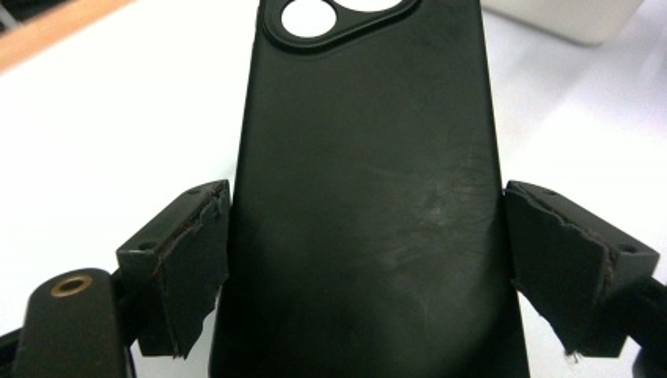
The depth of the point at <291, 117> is 9.3 cm.
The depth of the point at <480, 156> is 8.9 cm.
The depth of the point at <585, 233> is 6.0 cm.
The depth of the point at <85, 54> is 27.9 cm.
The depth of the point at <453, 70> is 9.7 cm.
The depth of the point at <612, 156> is 21.0 cm.
